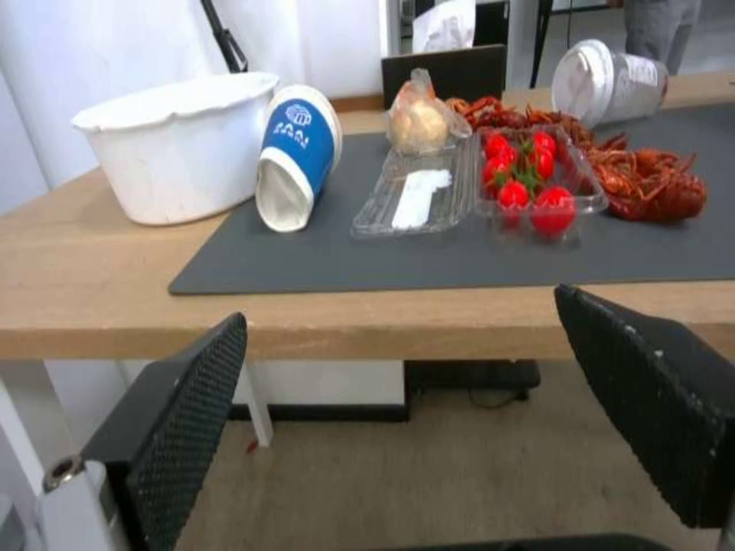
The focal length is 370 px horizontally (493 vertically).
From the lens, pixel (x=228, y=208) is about 44.7 centimetres away.
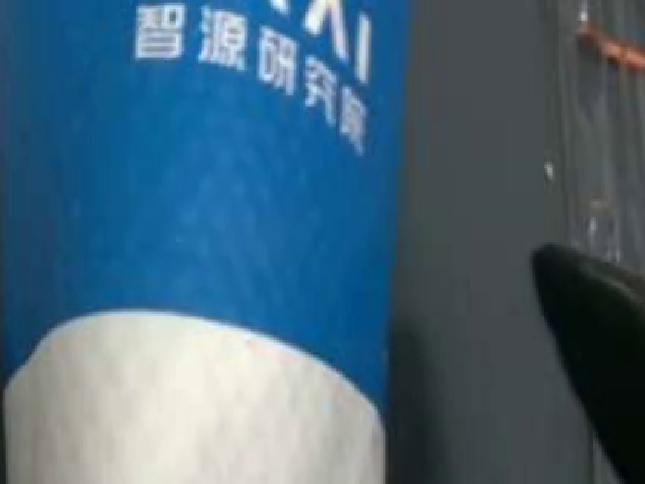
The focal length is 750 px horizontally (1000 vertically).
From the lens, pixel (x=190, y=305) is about 9.3 centimetres away.
